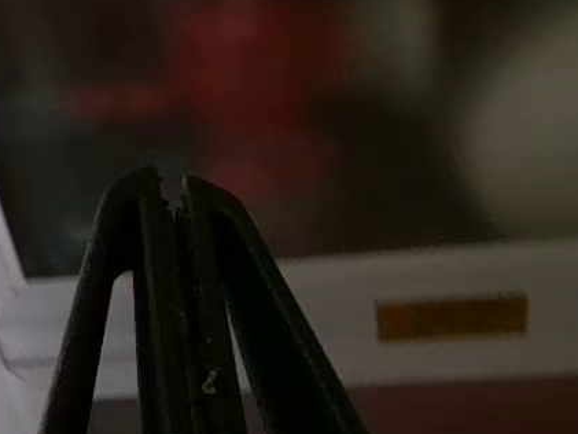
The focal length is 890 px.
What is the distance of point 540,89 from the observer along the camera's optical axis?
0.52 metres

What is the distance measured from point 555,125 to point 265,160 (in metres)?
0.16

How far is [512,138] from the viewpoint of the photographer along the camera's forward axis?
0.54 metres

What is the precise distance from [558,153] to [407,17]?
12.1 centimetres

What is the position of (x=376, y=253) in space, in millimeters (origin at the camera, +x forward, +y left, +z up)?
(585, -51, -23)

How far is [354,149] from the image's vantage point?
545 mm

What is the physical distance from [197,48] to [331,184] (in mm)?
119

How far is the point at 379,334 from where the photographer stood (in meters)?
0.62

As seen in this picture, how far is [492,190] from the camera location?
1.839 feet

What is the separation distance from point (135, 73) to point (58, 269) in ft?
0.51

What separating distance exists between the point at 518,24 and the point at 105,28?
221 millimetres

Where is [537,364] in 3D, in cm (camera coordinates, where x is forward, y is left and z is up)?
(63.0, -15.7, -9.7)

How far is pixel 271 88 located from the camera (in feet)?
1.71

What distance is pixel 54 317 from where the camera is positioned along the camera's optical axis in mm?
604

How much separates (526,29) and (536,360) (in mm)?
231

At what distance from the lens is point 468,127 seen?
537 mm

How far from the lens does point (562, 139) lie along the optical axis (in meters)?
0.54

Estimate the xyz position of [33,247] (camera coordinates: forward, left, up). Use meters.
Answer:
(0.583, 0.172, -0.021)
